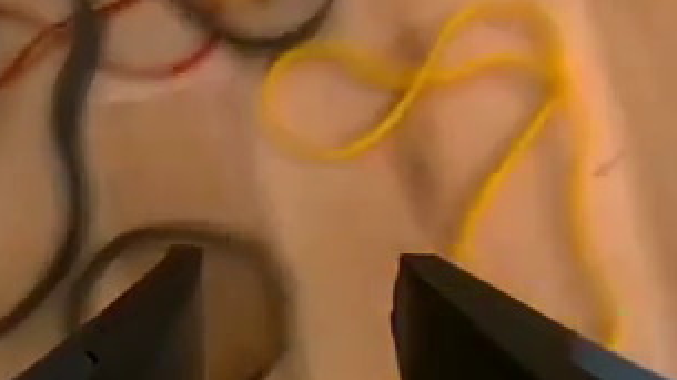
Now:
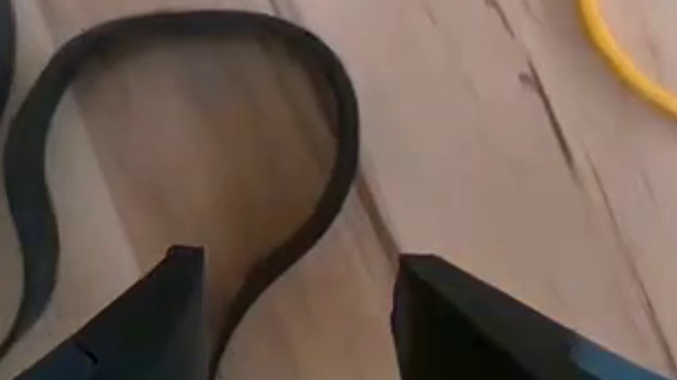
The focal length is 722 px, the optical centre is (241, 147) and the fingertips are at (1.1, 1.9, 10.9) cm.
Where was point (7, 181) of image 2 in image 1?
[65, 320]
